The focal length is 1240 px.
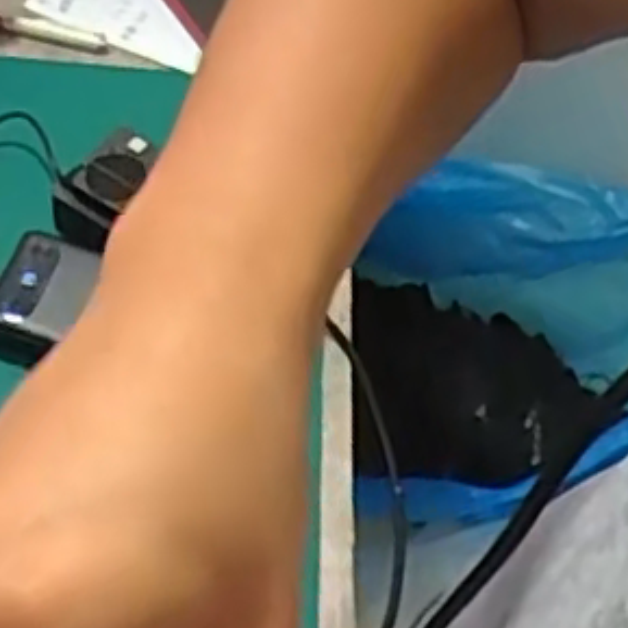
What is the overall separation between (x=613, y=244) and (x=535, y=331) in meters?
0.195

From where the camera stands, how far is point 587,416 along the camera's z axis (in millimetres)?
1477

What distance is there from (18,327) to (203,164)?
0.453 m

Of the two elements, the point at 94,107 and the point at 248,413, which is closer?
the point at 248,413

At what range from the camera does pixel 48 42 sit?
0.848 meters

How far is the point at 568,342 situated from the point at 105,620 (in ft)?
4.812

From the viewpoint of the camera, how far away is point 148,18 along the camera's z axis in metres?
0.882

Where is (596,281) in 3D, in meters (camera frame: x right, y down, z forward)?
(0.339, -0.041, 1.526)

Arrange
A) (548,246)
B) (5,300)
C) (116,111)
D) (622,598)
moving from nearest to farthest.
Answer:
(622,598)
(5,300)
(116,111)
(548,246)

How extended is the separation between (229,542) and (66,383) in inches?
1.88

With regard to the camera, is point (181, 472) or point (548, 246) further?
point (548, 246)

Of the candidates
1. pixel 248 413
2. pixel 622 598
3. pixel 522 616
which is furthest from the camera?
pixel 522 616

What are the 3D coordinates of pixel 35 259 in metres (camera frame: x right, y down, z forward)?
(-0.166, -0.032, 0.731)

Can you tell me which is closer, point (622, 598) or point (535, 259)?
point (622, 598)

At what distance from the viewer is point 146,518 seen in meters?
0.209

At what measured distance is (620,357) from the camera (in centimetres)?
161.2

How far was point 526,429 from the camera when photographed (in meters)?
1.476

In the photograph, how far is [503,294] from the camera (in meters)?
1.578

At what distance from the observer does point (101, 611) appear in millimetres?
199

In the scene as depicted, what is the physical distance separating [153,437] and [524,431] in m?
1.286

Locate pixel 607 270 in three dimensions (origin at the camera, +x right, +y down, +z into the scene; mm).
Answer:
(347, -53, 1507)

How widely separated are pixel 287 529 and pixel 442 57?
0.154m

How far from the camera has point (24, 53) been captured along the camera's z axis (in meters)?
0.849
